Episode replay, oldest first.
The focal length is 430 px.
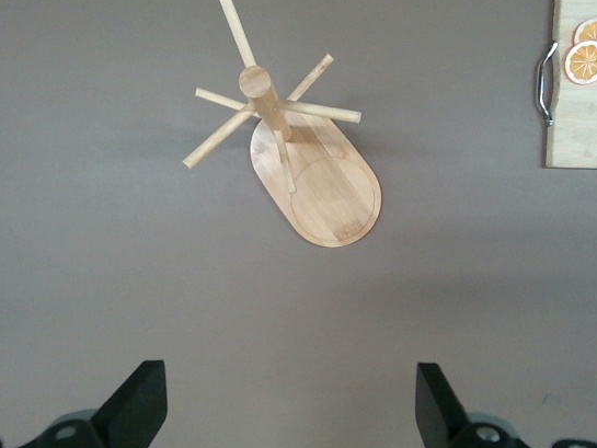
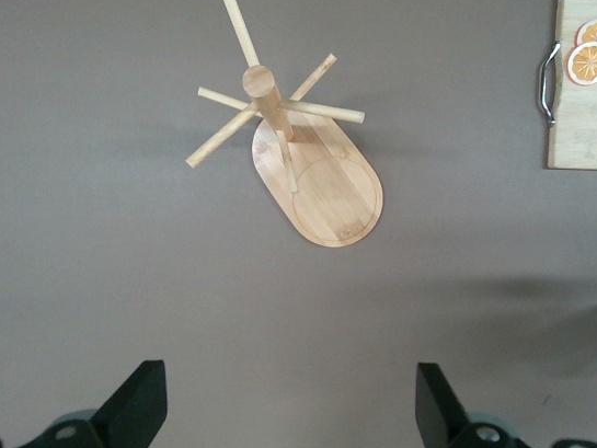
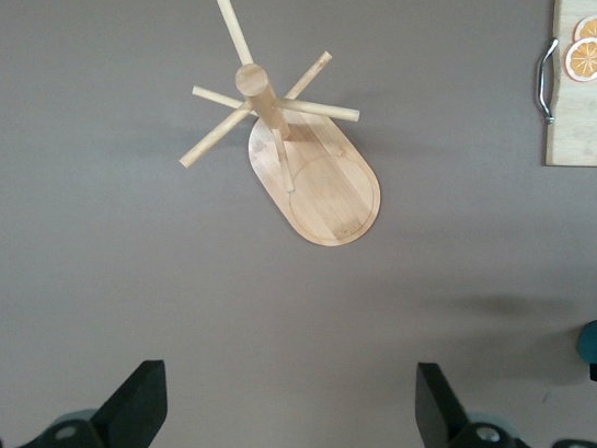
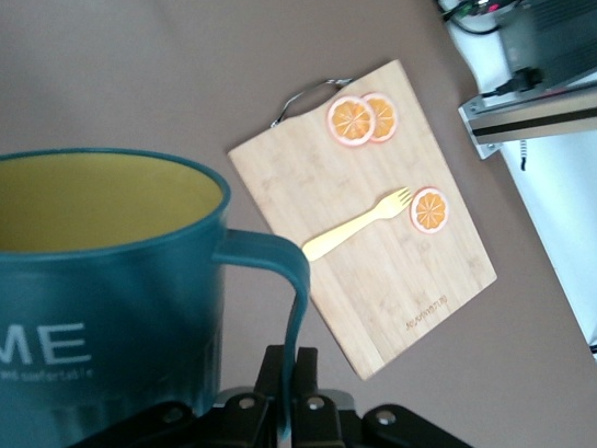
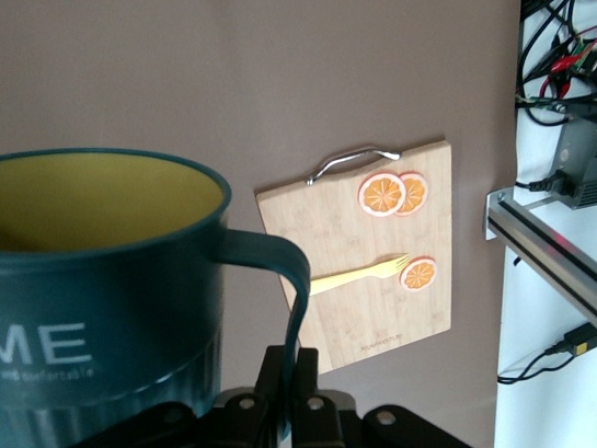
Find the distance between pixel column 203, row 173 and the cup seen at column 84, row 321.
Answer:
6.5cm
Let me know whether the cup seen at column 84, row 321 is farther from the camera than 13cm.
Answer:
No
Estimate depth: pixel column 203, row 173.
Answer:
14.8cm
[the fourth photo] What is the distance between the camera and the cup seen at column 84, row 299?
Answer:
9.7cm
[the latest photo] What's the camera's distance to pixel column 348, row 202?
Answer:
50.6cm
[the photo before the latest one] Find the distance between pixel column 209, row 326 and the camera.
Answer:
12.9cm
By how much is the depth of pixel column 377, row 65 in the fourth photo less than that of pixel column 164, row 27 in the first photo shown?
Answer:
8.7cm
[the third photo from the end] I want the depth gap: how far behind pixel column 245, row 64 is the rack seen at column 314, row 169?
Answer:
24.5cm
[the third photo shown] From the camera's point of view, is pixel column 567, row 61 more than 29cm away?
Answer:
Yes
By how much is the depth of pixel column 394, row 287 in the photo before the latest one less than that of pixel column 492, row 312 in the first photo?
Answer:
8.2cm
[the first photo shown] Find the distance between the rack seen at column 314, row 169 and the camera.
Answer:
60.6cm
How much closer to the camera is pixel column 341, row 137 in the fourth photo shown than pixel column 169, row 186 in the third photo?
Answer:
12.5cm
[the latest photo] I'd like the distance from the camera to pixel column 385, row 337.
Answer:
65.1cm
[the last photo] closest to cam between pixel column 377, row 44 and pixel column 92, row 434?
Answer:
Pixel column 92, row 434
